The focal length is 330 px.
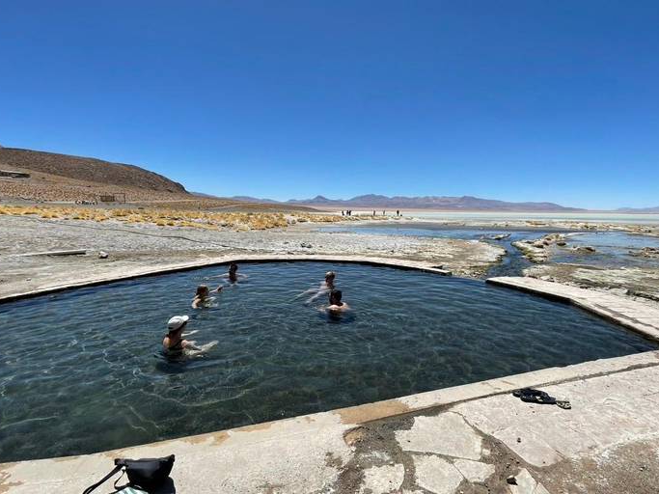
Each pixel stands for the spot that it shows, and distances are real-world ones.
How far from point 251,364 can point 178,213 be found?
135ft

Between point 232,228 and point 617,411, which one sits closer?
point 617,411

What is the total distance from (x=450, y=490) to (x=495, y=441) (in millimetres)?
916

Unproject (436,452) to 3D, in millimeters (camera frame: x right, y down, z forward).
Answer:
(1044, 2010, 3234)

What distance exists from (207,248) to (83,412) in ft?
46.7

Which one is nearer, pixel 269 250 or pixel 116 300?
pixel 116 300

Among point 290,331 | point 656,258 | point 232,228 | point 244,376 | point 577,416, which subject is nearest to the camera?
point 577,416

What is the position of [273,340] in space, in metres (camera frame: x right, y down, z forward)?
(-1.19, 1.96, 6.90)

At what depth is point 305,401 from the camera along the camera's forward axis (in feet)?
15.9

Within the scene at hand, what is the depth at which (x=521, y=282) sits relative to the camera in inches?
432

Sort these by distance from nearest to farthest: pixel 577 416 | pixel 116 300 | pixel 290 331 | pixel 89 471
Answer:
pixel 89 471 → pixel 577 416 → pixel 290 331 → pixel 116 300

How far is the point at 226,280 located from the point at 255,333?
15.4 feet

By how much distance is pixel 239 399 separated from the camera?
4.85m

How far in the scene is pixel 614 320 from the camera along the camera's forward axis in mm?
7664

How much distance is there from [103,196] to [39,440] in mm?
66264

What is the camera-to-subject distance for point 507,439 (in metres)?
3.44

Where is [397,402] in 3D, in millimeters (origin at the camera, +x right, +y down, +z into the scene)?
(842, 1958, 4136)

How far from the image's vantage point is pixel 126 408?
4.60m

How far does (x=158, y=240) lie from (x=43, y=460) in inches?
731

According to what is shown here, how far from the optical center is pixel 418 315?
27.3 ft

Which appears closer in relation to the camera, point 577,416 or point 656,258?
point 577,416

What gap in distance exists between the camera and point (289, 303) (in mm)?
9303

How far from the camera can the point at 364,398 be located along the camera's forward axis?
4916mm
